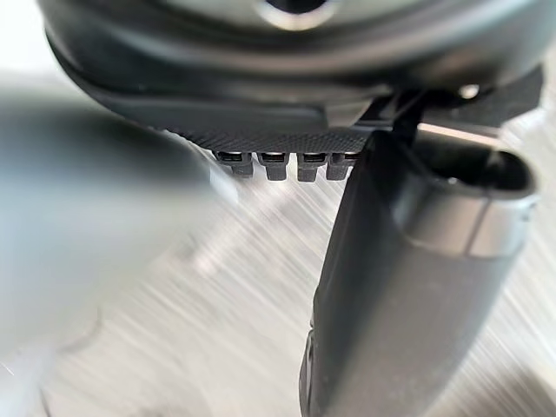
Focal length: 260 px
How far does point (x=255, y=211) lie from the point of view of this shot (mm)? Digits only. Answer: 609
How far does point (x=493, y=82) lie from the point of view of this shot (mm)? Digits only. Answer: 44
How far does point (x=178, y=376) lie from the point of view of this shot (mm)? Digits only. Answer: 732
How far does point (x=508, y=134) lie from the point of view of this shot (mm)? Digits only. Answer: 589
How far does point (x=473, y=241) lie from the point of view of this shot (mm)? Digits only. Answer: 42
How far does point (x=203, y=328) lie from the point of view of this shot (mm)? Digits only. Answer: 693
